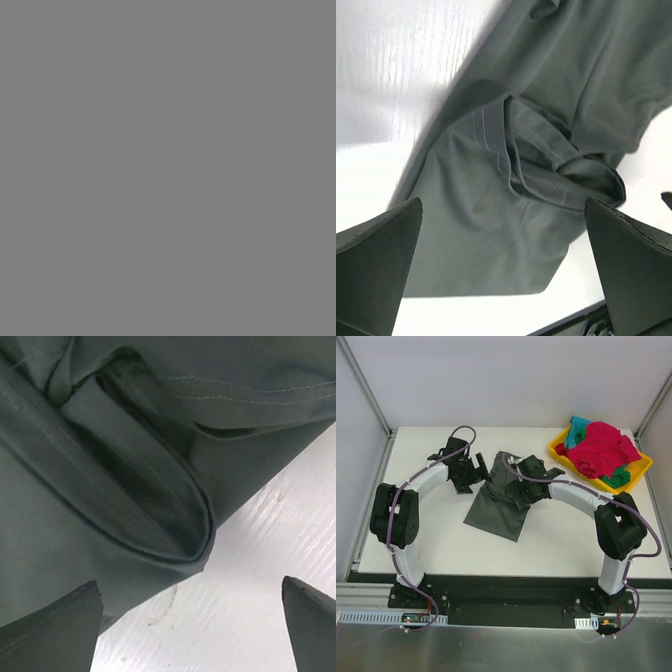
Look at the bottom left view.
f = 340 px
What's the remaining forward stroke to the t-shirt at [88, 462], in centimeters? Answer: 5.8 cm
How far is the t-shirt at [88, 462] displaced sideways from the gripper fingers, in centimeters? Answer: left by 5.1 cm
